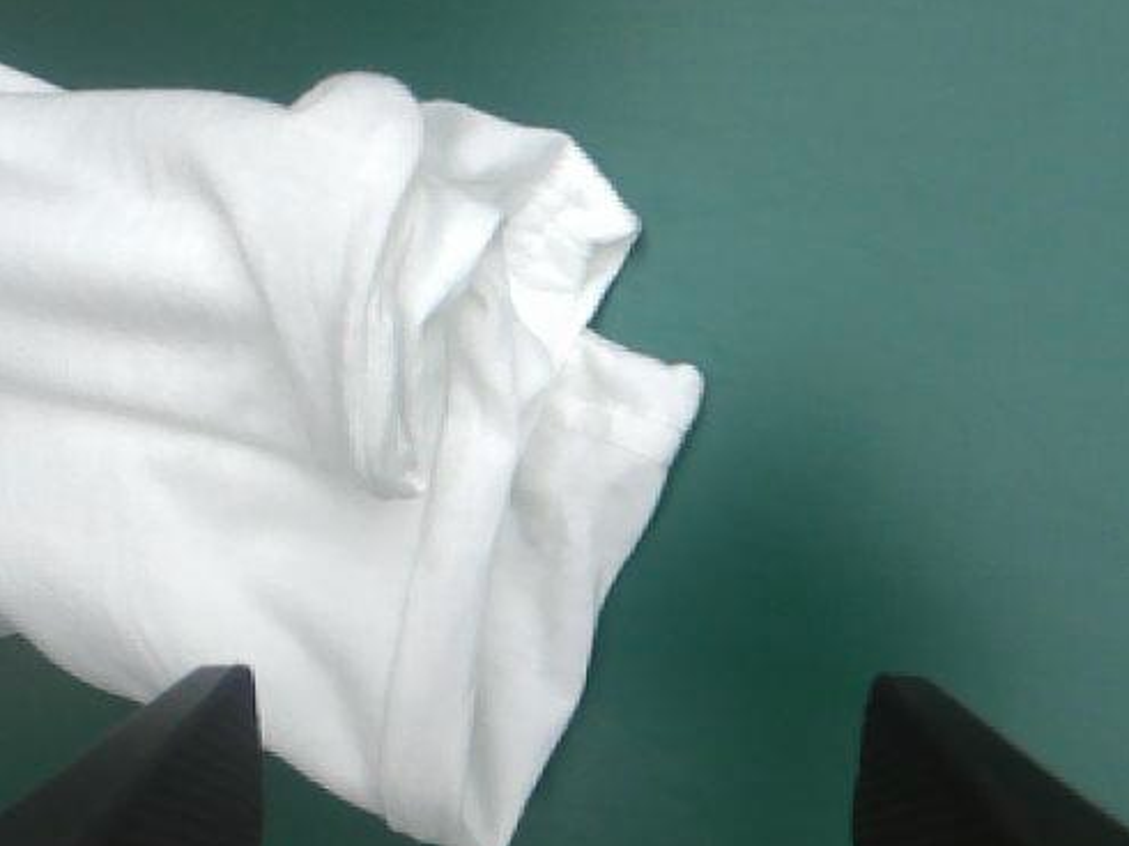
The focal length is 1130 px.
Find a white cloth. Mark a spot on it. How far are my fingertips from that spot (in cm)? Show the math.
Where the fingertips would meet: at (560, 750), depth ~ 12.2 cm
White cloth: at (198, 378), depth ~ 22.1 cm
Ahead = object depth - fingertip depth = 22.1 - 12.2 = 9.9 cm
Right of the fingertips ~ -6.9 cm
Down from the fingertips ~ -4.7 cm
Straight-line distance = sqrt(ahead**2 + right**2 + down**2) = sqrt(9.9**2 + (-6.9)**2 + (-4.7)**2) = 13.0 cm
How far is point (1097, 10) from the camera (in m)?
0.213
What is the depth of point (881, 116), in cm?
21.9
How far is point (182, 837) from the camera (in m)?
0.099
